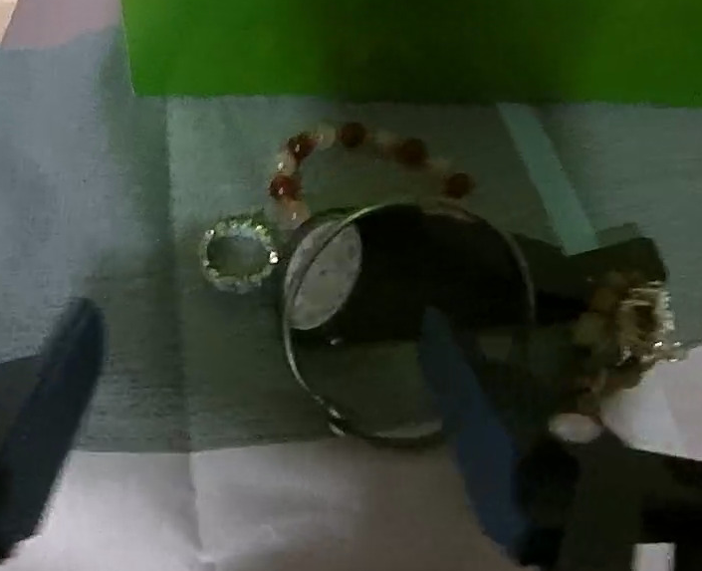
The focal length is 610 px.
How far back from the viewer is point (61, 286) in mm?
152

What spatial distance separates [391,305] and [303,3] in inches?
3.69

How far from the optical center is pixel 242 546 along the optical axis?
0.418ft

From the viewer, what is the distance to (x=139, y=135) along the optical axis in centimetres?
18.3

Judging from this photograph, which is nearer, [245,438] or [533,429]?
[533,429]

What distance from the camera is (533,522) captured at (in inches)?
2.82

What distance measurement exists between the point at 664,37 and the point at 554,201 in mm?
82

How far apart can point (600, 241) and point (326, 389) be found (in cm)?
10.3

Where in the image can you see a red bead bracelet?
(356, 154)

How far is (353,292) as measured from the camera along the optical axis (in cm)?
14.1

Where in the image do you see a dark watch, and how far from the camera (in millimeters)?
(396, 304), 145 millimeters

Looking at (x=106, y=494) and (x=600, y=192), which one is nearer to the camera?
(x=106, y=494)

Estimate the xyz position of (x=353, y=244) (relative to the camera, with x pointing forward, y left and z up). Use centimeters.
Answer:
(13.6, -0.1, 0.9)

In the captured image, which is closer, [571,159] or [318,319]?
[318,319]

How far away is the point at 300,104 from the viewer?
0.660 feet

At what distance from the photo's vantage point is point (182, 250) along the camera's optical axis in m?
0.164

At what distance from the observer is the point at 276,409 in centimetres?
14.6

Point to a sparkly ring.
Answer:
[239,254]

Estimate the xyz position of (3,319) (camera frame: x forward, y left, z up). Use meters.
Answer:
(0.143, 0.090, -0.013)

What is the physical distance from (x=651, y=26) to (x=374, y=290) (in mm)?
150
